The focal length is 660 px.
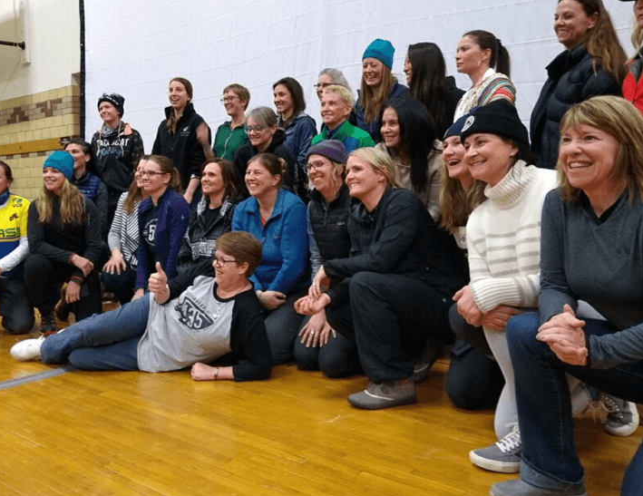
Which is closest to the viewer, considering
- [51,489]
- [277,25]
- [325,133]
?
[51,489]

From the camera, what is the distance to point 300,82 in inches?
204

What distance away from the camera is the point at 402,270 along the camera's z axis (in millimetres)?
2841

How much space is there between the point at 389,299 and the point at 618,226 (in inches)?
45.4

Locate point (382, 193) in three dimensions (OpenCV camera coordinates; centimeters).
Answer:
(27, -24, 294)

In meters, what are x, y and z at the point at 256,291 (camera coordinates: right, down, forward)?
(-0.35, 0.23, 3.50)

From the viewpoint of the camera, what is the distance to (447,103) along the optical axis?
3374mm

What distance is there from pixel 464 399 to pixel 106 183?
3.56m

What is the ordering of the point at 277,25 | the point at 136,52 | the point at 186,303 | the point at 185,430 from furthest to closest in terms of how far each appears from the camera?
the point at 136,52 → the point at 277,25 → the point at 186,303 → the point at 185,430

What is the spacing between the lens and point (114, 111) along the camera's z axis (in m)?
5.16

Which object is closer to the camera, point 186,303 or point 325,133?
point 186,303

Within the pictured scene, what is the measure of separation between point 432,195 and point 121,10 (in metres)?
4.99

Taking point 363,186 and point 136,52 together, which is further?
point 136,52

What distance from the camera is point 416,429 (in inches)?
95.8

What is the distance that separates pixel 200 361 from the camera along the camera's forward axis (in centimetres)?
325

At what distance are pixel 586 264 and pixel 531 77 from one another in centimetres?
246

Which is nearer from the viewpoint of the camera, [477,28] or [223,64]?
[477,28]

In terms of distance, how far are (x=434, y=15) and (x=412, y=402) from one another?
270 cm

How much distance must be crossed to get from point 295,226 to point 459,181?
1.13 meters

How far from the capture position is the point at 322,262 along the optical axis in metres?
3.41

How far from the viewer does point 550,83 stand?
304 centimetres

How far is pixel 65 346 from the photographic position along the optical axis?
3.36 m

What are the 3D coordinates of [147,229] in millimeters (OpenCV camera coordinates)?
(-1074, -112, 4073)
